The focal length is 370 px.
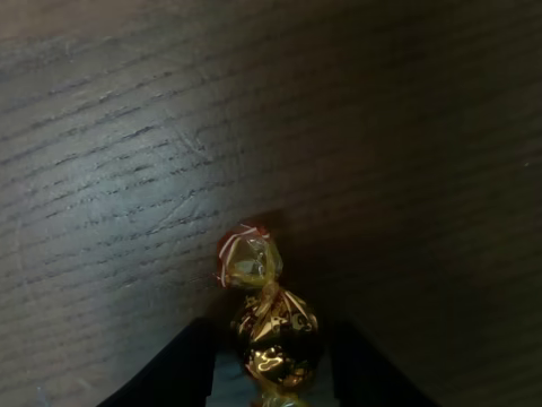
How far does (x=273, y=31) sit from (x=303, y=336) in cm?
7.0

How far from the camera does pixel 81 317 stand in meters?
0.10

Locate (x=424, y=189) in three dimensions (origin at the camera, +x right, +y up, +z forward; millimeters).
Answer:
(39, 4, 94)

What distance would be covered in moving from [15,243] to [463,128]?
0.12 meters

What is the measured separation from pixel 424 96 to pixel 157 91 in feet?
0.21

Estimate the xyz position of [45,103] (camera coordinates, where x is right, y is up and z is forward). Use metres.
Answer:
(-0.053, 0.023, 0.087)

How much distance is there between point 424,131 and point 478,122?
0.046 feet

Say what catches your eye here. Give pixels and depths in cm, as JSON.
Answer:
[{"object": "gold-wrapped candy", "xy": [263, 311], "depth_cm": 8.3}]

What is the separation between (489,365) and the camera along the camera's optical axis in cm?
10.3

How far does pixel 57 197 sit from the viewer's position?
0.298 ft

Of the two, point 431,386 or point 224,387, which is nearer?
point 224,387

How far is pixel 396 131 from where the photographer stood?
0.298 feet

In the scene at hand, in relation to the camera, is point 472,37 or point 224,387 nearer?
point 224,387

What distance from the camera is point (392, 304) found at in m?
0.10

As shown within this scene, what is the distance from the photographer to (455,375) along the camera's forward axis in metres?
0.10

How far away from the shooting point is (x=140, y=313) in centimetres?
9.7

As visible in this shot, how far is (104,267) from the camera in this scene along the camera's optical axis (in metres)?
0.09
